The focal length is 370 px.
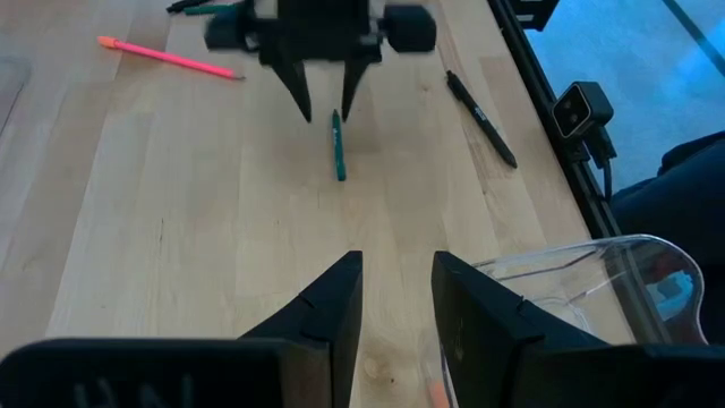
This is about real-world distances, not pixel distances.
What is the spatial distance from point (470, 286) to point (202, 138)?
365mm

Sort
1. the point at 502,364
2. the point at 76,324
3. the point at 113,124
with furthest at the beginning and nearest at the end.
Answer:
the point at 113,124, the point at 76,324, the point at 502,364

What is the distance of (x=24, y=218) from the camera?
324 millimetres

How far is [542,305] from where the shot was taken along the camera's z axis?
0.317 metres

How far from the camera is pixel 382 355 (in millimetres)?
290

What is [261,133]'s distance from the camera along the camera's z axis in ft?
1.265

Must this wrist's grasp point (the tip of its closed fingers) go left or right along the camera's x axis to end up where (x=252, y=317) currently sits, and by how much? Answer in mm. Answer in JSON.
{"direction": "left", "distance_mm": 103}

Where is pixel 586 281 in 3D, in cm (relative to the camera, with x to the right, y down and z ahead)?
(20.1, 6.8, 33.2)

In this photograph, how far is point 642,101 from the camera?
1.681 m

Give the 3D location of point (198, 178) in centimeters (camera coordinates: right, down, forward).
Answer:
(-16.2, -2.8, 35.5)

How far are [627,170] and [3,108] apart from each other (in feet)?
5.939

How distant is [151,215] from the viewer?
333 mm

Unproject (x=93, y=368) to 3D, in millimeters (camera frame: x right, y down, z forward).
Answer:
(-26, 15, 35)

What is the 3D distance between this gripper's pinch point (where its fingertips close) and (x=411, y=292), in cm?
21.5

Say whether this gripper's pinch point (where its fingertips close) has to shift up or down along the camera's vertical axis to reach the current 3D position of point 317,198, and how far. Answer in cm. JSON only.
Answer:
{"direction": "up", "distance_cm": 2.7}

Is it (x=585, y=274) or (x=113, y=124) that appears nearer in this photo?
(x=585, y=274)

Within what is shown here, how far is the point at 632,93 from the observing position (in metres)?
1.703

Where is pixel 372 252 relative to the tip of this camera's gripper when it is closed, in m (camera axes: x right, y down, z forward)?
(-0.004, 0.021, 0.221)

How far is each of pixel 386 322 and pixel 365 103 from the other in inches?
9.46

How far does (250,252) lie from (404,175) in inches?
6.52

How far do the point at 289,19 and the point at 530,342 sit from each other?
26.3 centimetres

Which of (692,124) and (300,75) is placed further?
(692,124)

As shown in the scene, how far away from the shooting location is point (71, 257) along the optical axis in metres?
0.310

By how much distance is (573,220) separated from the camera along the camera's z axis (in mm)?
362

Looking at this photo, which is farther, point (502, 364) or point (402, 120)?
point (402, 120)

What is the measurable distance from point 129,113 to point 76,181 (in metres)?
0.090

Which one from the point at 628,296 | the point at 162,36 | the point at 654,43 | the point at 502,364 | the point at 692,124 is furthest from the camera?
the point at 654,43
